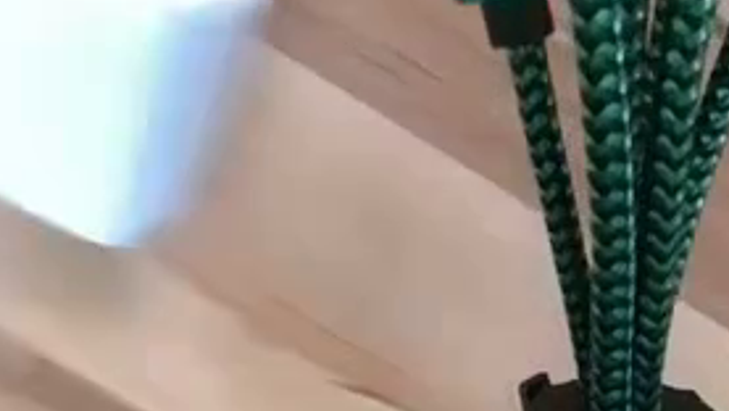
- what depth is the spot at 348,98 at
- I'd say 6.0in.
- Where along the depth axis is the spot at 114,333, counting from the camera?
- I'd estimate 7.4in.
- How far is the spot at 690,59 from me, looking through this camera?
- 2.7in from the camera.
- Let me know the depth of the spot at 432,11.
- About 5.6in.
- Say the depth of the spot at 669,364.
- Looks like 5.8in.
